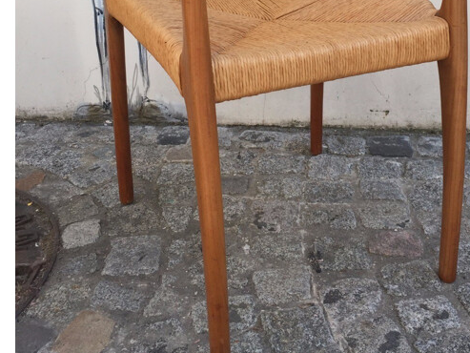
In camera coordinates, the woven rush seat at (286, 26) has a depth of 148.5cm.
